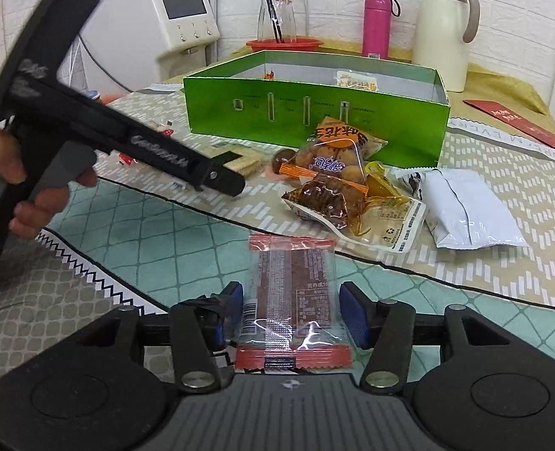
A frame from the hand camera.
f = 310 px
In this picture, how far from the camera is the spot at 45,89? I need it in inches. 4.3
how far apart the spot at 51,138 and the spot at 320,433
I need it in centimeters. 17.5
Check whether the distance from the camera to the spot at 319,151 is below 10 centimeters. No
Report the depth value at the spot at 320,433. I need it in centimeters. 4.4
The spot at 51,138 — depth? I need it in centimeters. 13.2
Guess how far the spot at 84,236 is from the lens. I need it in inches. 8.4
